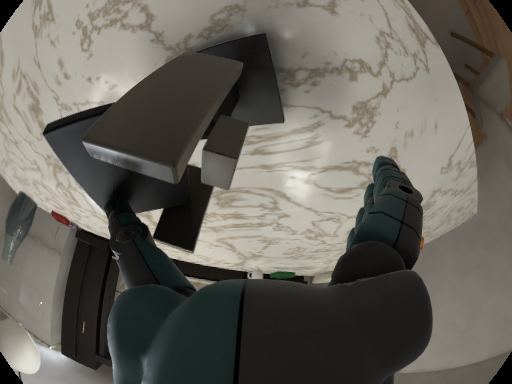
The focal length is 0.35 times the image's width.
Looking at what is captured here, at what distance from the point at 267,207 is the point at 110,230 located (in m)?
0.45

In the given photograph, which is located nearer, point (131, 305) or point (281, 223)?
point (131, 305)

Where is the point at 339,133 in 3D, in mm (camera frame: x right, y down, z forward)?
(157, -110, 305)

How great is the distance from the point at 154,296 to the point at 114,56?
1.126ft

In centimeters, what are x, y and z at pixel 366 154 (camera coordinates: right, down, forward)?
(24.2, -8.2, 34.1)

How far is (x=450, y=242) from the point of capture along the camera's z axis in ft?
4.32

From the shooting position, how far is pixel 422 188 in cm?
42.6

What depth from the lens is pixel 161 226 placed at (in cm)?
18.2

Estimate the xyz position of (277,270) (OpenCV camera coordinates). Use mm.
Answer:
(174, 635, 1371)

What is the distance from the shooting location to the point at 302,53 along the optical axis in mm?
194

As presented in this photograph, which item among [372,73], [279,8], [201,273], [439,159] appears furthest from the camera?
[201,273]

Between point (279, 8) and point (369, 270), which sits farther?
point (279, 8)

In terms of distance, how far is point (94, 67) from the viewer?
0.17 m

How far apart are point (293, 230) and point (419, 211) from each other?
632 mm

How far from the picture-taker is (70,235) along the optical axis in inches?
55.44

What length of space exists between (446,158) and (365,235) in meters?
0.58

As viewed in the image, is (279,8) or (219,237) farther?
(219,237)

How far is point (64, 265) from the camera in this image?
1229mm

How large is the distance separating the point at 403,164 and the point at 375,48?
1.012ft

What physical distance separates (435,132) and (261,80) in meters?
0.41

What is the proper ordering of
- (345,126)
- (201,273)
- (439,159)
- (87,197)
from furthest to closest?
(201,273), (87,197), (439,159), (345,126)

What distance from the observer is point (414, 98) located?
0.21 m

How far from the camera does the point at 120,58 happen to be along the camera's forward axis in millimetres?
176
